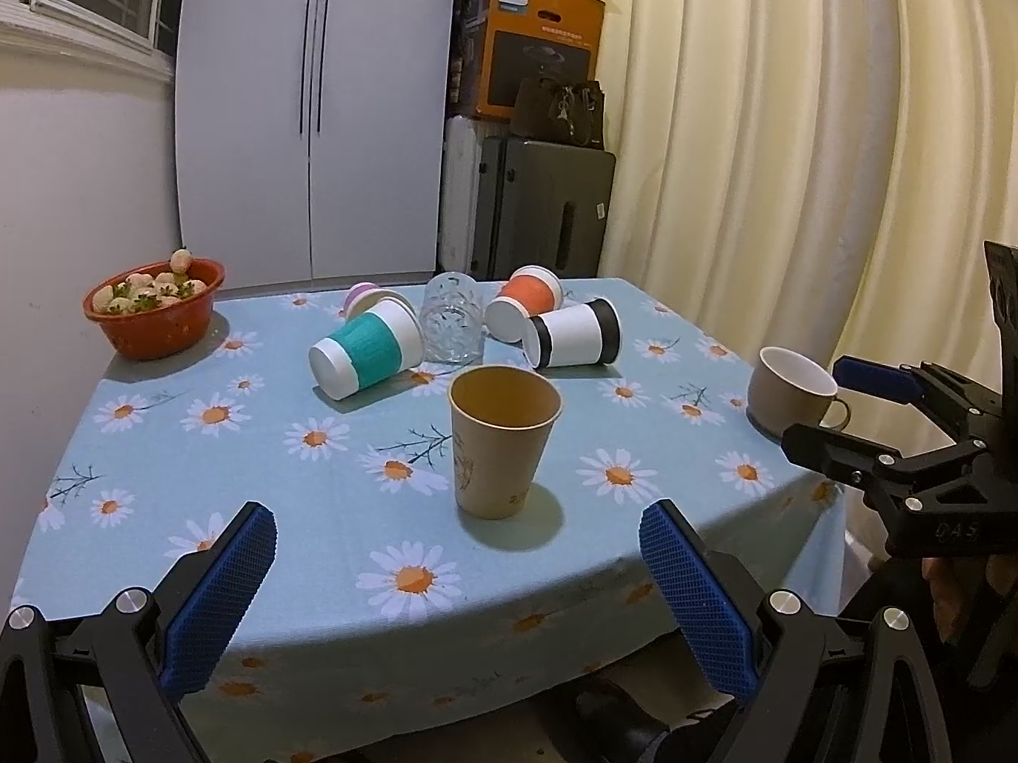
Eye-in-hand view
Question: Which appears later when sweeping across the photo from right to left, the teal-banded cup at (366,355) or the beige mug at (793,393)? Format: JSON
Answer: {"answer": "the teal-banded cup"}

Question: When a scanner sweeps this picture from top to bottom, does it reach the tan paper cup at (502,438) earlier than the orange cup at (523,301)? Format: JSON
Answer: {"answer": "no"}

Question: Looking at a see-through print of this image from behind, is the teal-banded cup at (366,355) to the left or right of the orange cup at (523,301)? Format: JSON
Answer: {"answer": "right"}

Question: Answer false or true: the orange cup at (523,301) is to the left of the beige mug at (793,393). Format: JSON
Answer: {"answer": "true"}

